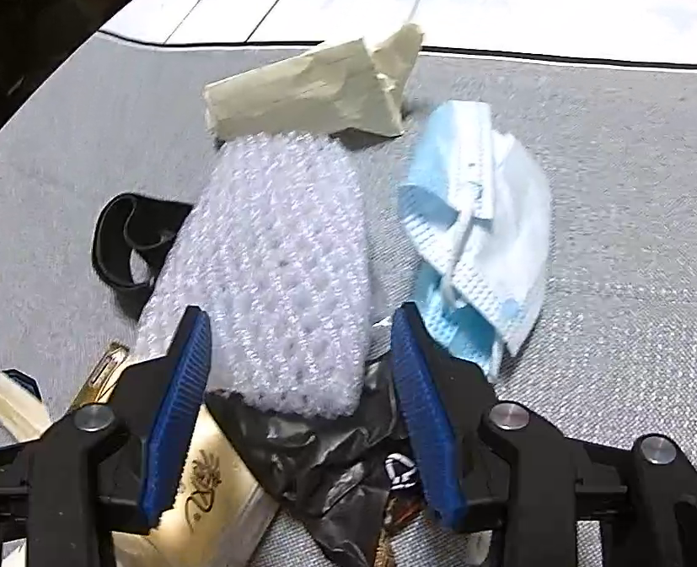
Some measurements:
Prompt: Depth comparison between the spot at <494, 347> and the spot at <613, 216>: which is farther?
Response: The spot at <613, 216>.

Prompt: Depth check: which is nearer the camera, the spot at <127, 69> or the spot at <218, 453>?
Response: The spot at <218, 453>.

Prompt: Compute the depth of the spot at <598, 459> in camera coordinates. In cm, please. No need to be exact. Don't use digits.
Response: Eight centimetres.

